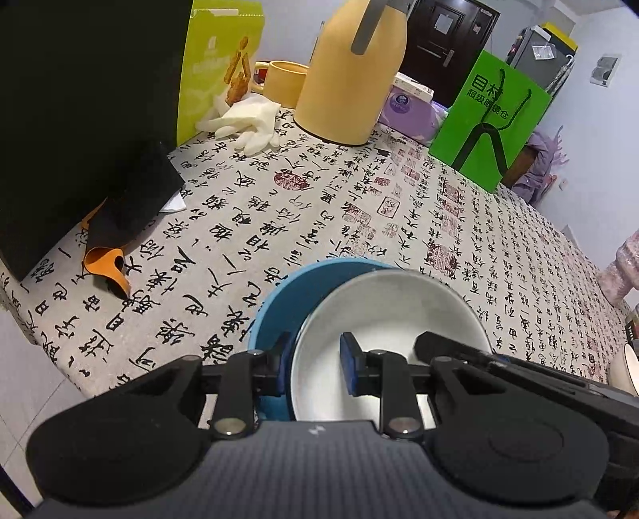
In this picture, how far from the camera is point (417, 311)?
16.7 cm

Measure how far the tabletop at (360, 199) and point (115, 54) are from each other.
33.2 cm

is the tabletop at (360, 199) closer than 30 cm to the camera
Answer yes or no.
No

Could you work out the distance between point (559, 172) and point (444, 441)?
242.4 cm

